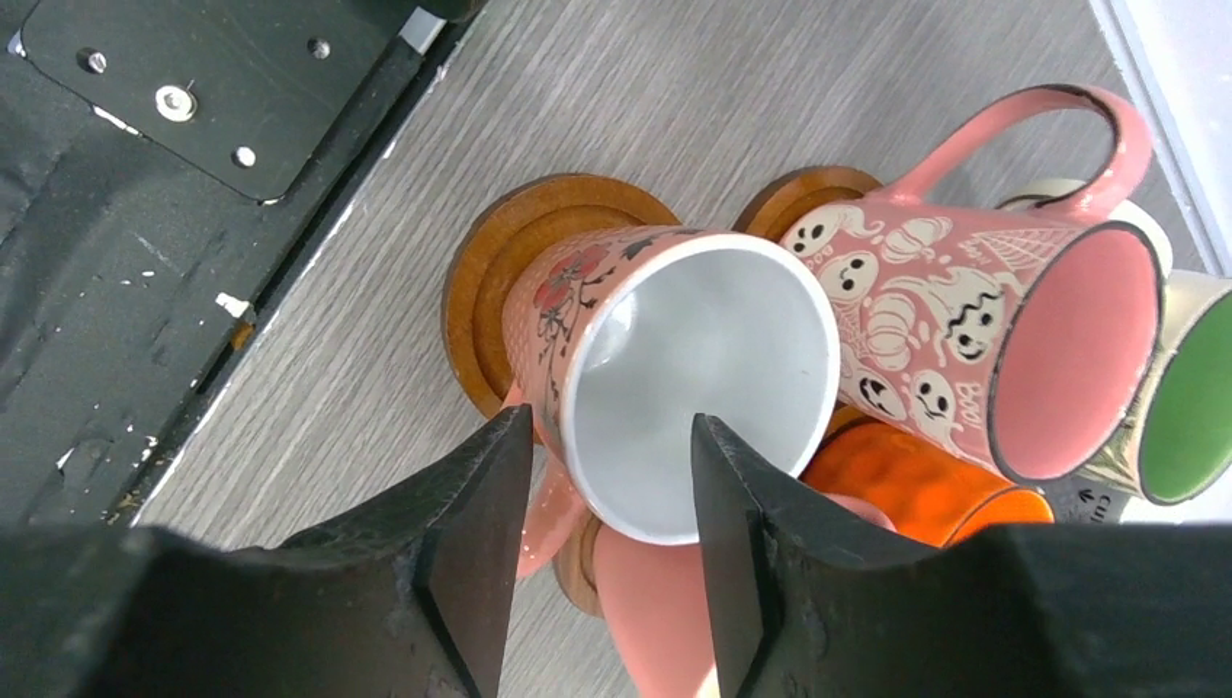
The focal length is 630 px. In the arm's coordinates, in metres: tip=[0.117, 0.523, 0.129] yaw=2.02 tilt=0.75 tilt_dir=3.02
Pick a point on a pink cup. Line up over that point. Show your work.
Pink cup: pixel (994, 301)
Spot straight below the gripper: (508, 346)
Offset right in the picture ≈ 0.117 m
Offset up in the picture ≈ 0.022 m
Picture right, in the arm's axes = (cos(yaw), sin(yaw)) = (cos(2.02), sin(2.02)) = (-0.434, 0.901)
Picture up, in the arm's axes = (-sin(yaw), cos(yaw)) = (-0.901, -0.434)
Move = offset right × picture right + offset up × picture up = 0.117 × (-0.434, 0.901) + 0.022 × (-0.901, -0.434) = (-0.071, 0.096) m
Target = tip + move = (0.117, 0.523) + (-0.071, 0.096) = (0.046, 0.619) m
Length of the move = √((-0.071)² + 0.096²) = 0.119 m
Lined up before the move (within 0.02 m)? 0.119 ≥ 0.02, so no
